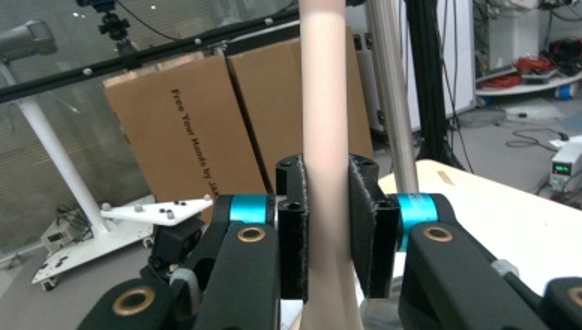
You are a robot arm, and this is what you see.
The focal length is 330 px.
> Looking at this photo, is the point at (270, 65) farther from the camera than the point at (167, 275)? Reply YES or NO.
YES
